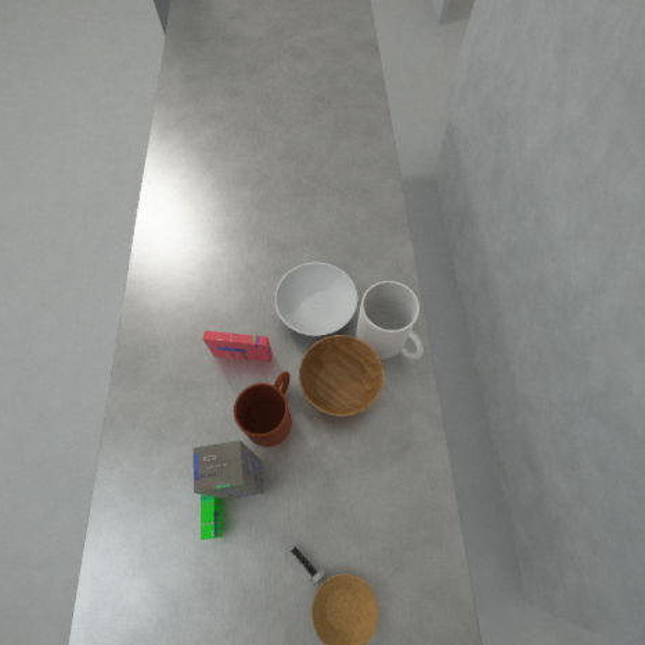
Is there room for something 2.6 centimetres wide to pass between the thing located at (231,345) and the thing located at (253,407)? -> Yes
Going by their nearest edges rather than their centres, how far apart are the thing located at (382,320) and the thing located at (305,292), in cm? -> 1.0 centimetres
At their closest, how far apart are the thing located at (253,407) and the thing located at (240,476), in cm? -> 2.0 centimetres
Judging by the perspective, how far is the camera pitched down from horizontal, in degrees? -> 65°
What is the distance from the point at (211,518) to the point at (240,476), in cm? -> 15.5 centimetres
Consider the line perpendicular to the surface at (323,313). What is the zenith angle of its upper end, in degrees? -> 0°
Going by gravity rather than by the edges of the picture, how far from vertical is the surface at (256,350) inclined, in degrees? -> 1°
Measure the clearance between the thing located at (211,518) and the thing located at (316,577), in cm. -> 10.0 centimetres
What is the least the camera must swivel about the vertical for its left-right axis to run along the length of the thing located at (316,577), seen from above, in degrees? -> 45°
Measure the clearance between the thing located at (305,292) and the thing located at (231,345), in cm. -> 4.4 centimetres
